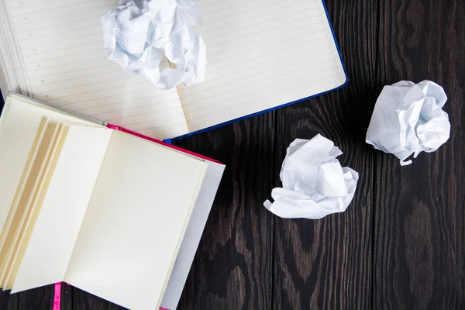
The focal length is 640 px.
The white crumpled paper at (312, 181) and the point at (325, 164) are 2.0 centimetres apart.
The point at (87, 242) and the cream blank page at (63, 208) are 5.0 centimetres apart.
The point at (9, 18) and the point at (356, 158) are 33.5 centimetres apart.
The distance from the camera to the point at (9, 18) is 55.9 centimetres.
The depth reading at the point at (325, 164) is 56.3 centimetres.
